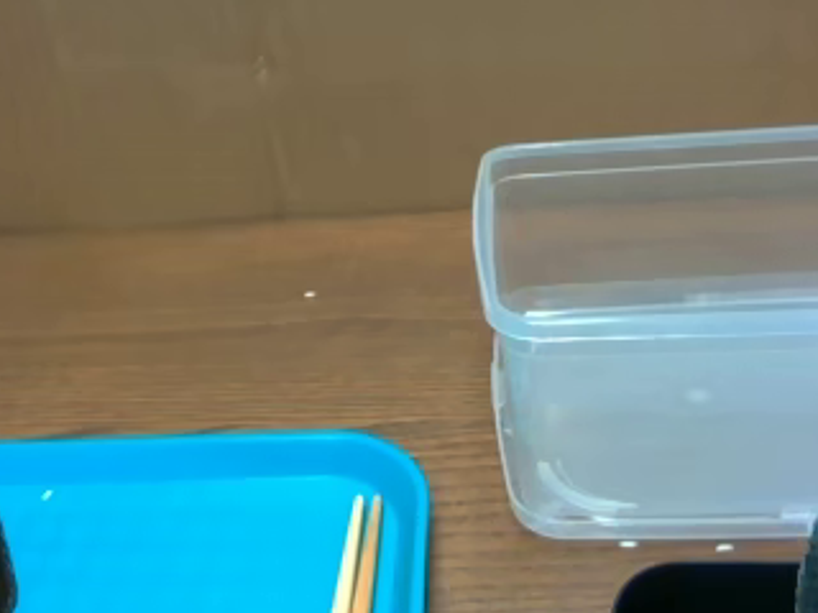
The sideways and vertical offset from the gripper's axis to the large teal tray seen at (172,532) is 10.0 cm to the left and 19.0 cm down.
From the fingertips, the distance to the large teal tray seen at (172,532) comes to 29.5 cm.
